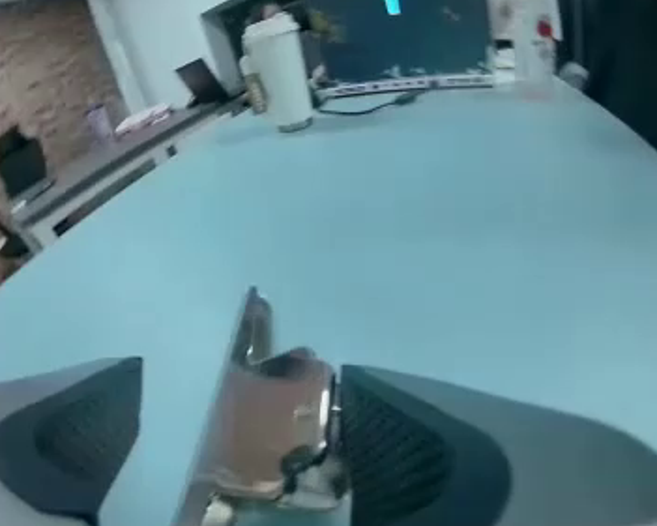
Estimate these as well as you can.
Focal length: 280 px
Can you tell how far the pale blue table at (487, 231) is from the camera in inches? Roughly is fine.
Answer:
8 inches
Can you tell how far the spot at (453, 223) is from the camera in inches? Roughly is fine.
Answer:
9 inches
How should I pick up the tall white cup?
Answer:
Grip its sides gently and keep it upright.
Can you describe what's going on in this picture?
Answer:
A gripper with dark, ridged fingertips is by a shiny metal object over a pale blue table, with a white cup, a dark screen and a brick wall in the background.
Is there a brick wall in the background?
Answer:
Yes, there is a brick wall at the upper left.
